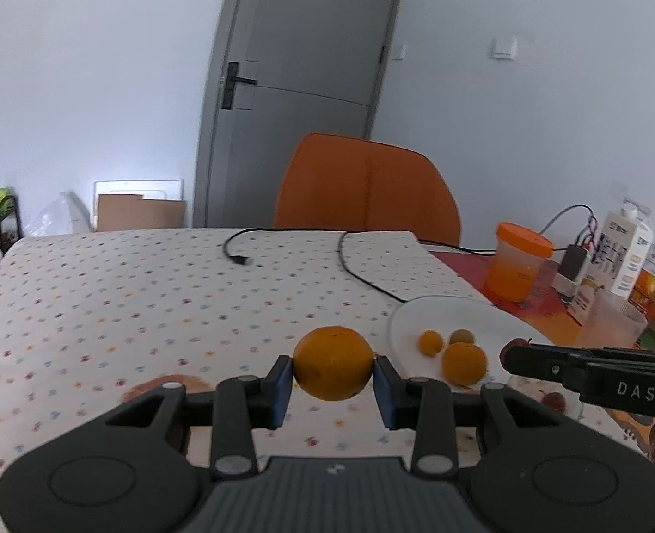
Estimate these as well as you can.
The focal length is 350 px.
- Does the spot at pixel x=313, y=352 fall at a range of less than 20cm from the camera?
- yes
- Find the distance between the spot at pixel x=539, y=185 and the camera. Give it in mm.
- Looks like 866mm.
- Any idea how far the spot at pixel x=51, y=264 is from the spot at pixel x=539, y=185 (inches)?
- Roughly 45in.
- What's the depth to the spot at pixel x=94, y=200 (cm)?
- Looks like 136cm.
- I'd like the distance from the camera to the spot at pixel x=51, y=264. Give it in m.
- The depth is 0.33m.
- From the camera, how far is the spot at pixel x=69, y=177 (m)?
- Somewhere near 1.29m.
